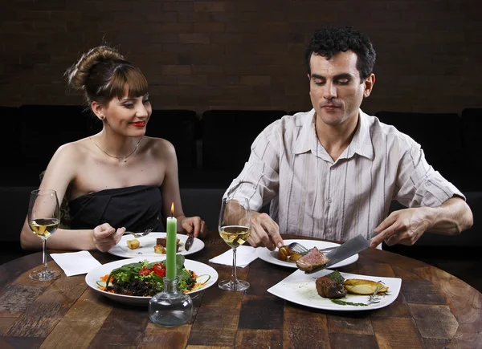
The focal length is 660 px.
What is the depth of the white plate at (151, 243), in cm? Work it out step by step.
Edge pixels: (108, 250), (204, 245)
Physical span ~ 28.1 cm
Span in pixels = sqrt((204 - 108)**2 + (250 - 245)**2) = 96 px
Distance = focal length * physical span / span in pixels = 660 * 28.1 / 96 = 193.2 cm
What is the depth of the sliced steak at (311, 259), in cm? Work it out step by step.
Edge pixels: (300, 270), (322, 252)
Physical span ~ 7.1 cm
Span in pixels = sqrt((322 - 300)**2 + (270 - 252)**2) = 28 px
Distance = focal length * physical span / span in pixels = 660 * 7.1 / 28 = 167.4 cm
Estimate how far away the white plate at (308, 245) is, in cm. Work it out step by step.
Edge pixels: (257, 254), (358, 255)
Physical span ~ 28.2 cm
Span in pixels = sqrt((358 - 257)**2 + (255 - 254)**2) = 101 px
Distance = focal length * physical span / span in pixels = 660 * 28.2 / 101 = 184.3 cm
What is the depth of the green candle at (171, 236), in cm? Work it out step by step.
Edge pixels: (171, 202), (171, 280)
Physical span ~ 15.0 cm
Span in pixels = 280 - 202 = 78 px
Distance = focal length * physical span / span in pixels = 660 * 15.0 / 78 = 126.9 cm
